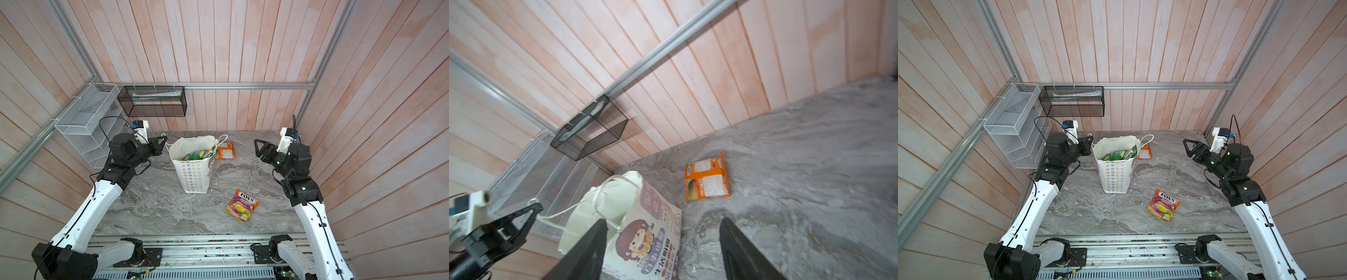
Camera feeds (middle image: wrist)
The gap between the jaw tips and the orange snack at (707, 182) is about 437 mm.
